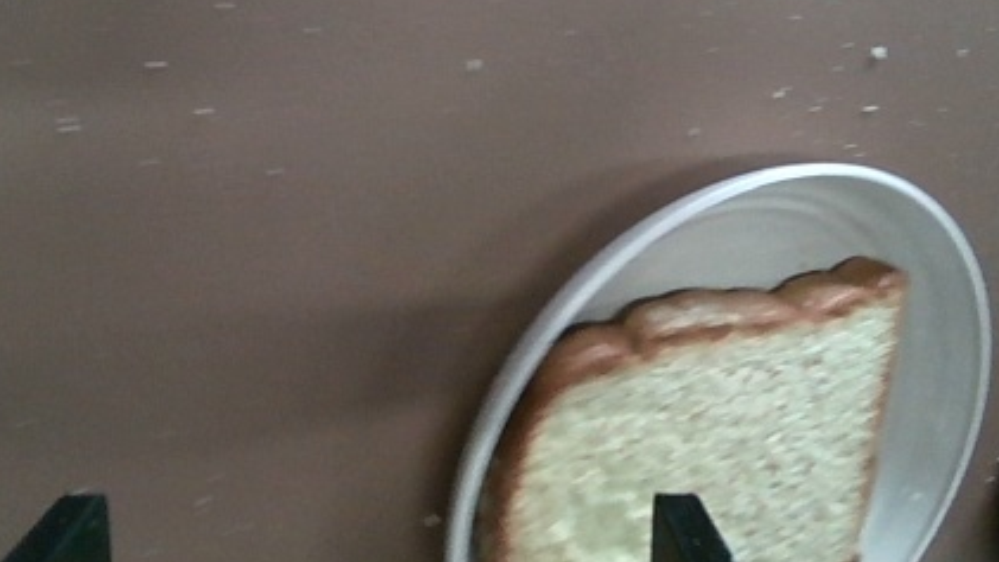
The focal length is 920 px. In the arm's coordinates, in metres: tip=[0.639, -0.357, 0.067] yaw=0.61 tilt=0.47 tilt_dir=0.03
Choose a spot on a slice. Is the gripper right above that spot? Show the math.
Slice: at (736, 399)
Spot straight below the gripper: (279, 324)
Offset right in the image: about 0.132 m
Offset up in the image: about -0.048 m
Image right, in the arm's axes = (cos(yaw), sin(yaw)) = (cos(0.61), sin(0.61)) = (0.820, 0.573)
Image up, in the arm's axes = (-sin(yaw), cos(yaw)) = (-0.573, 0.820)
Move = offset right * image right + offset up * image up = 0.132 * (0.820, 0.573) + (-0.048) * (-0.573, 0.820) = (0.136, 0.036) m
Goal = tip + move = (0.639, -0.357) + (0.136, 0.036) = (0.775, -0.321) m
Length of the move = sqrt(0.136^2 + 0.036^2) = 0.141 m
Lined up (within 0.02 m)? 0.141 >= 0.02, so no
